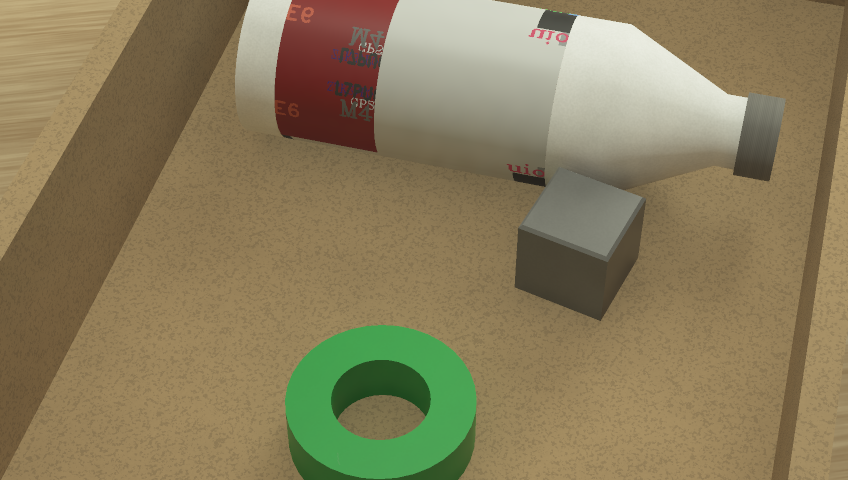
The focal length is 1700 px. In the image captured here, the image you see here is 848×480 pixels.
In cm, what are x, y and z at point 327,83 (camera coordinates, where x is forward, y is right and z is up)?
(60.3, -3.4, 5.6)

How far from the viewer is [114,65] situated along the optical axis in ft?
1.88

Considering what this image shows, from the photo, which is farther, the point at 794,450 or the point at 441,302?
the point at 441,302

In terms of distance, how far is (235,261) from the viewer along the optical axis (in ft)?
2.00

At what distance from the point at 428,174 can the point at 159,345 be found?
12.4 centimetres

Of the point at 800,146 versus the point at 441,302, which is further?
the point at 800,146

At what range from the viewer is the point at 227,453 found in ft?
1.81

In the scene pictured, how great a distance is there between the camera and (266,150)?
646mm

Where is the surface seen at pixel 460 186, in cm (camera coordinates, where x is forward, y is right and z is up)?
(63.3, 1.4, 2.0)

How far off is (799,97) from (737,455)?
0.18m

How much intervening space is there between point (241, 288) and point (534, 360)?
4.21 inches

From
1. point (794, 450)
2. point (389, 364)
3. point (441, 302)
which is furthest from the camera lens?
point (441, 302)

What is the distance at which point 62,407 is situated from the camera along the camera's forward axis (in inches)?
22.22

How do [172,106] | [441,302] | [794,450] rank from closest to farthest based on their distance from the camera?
[794,450] → [441,302] → [172,106]

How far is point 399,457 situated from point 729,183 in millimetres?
184

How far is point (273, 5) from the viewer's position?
60.8cm

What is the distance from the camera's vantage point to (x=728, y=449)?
553 mm

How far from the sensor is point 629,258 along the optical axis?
0.59 m

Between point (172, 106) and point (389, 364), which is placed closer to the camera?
point (389, 364)

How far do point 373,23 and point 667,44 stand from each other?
0.475 feet

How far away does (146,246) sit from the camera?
613 millimetres

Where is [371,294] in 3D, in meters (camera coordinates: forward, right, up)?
(0.598, -0.018, -0.019)
